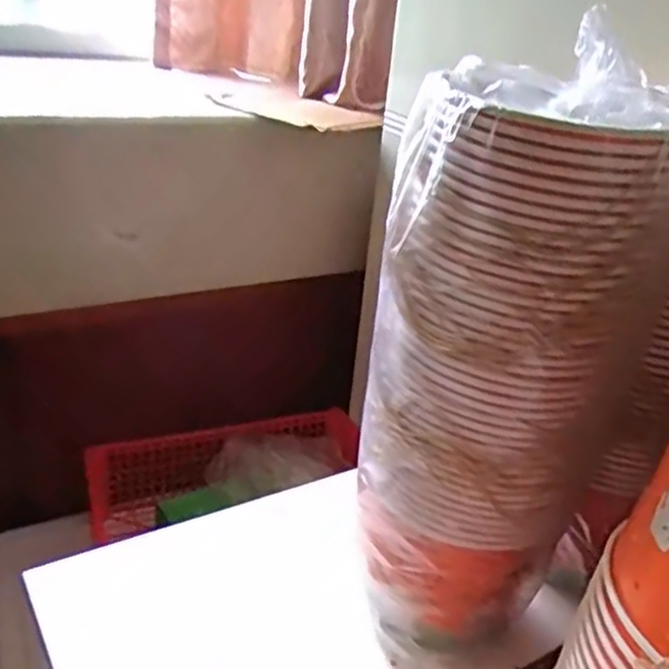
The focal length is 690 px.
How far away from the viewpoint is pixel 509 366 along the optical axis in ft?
1.436

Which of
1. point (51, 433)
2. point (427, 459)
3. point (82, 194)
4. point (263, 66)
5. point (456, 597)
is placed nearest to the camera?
point (427, 459)

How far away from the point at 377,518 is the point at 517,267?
0.244 metres

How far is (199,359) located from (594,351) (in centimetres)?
88.2

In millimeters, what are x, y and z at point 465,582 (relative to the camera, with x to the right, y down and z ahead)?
(105, 199, 548)

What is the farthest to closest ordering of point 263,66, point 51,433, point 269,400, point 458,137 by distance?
point 263,66, point 269,400, point 51,433, point 458,137

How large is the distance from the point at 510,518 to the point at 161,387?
824mm

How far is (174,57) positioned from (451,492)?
162.1cm

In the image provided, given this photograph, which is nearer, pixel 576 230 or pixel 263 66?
pixel 576 230

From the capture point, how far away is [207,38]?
1.838m

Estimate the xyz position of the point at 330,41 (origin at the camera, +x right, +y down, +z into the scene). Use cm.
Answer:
(-0.7, -58.3, 139.9)

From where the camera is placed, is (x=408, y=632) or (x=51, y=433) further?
(x=51, y=433)

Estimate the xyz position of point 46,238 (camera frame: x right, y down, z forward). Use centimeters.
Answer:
(-42.1, -14.0, 102.8)

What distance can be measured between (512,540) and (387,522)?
0.314ft

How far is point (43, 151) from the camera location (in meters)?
0.800

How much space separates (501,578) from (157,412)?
2.680ft

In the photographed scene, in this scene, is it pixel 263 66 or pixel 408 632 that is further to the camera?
pixel 263 66

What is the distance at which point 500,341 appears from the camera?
434 millimetres

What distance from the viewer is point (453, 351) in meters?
0.456

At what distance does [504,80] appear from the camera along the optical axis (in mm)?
405

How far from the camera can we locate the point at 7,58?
108.1 cm

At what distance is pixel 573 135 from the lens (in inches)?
14.80

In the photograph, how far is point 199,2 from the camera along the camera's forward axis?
1785 mm
